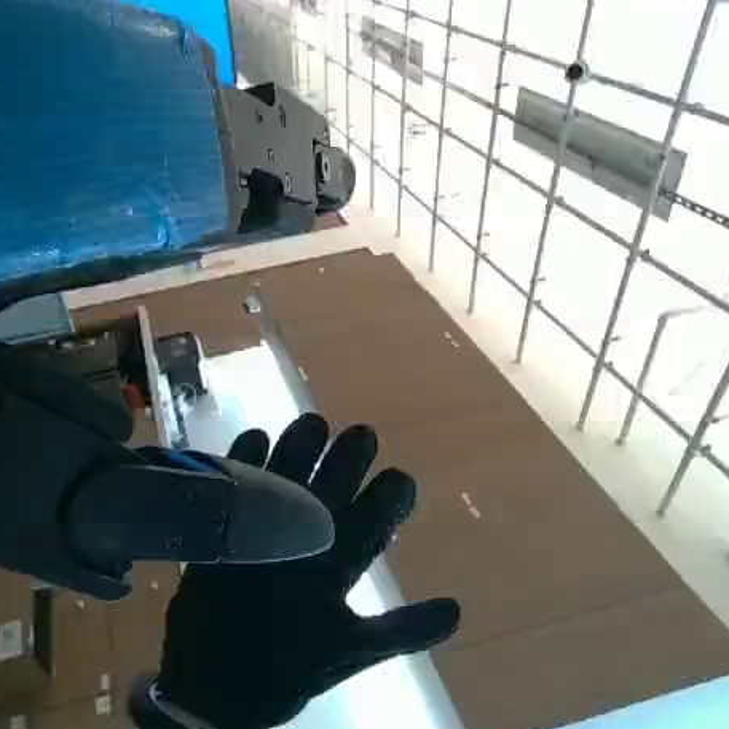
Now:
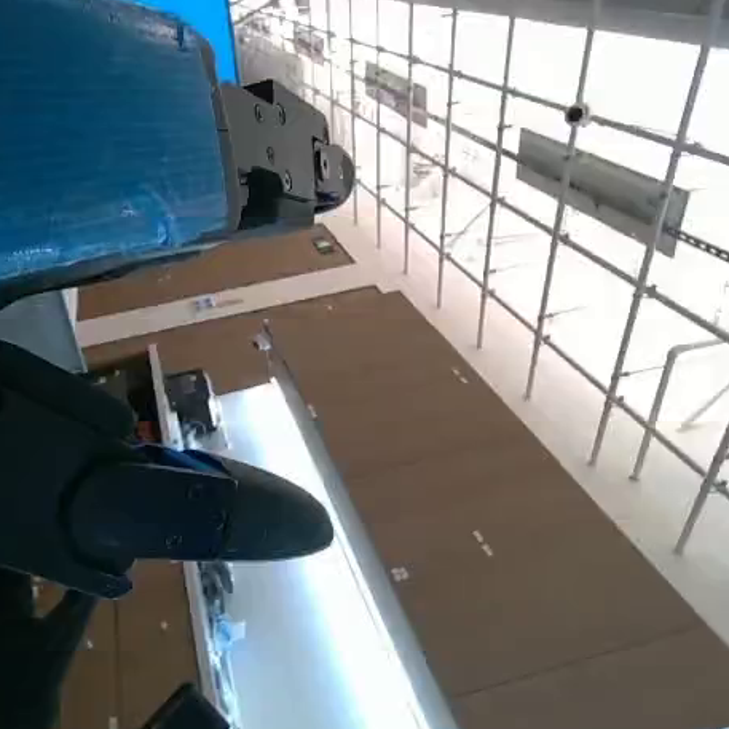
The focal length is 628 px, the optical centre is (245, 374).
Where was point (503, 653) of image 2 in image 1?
[488, 611]
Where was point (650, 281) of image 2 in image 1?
[643, 245]
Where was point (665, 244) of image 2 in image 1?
[661, 208]
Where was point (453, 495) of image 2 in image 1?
[442, 458]
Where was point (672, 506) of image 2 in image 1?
[656, 469]
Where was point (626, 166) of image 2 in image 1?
[624, 127]
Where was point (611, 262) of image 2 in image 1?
[606, 225]
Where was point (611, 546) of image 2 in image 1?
[596, 508]
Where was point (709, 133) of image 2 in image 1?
[710, 92]
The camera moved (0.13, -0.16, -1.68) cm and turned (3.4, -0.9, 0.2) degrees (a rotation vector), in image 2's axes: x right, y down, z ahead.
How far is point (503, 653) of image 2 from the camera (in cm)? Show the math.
In image 1: (488, 611)
Lens distortion: small
Without the rotation = (488, 611) rotated by (-3.4, 0.9, -0.2) degrees = (507, 655)
Disparity in x = 507 - 503 = 4 px, too small to triangulate
Depth by eye ≈ 210.6 cm
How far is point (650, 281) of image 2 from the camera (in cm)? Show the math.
In image 1: (643, 245)
Lens distortion: small
Without the rotation = (643, 245) rotated by (-3.4, 0.9, -0.2) degrees = (652, 281)
Disparity in x = 652 - 650 = 2 px, too small to triangulate
Depth by eye ≈ 287.0 cm
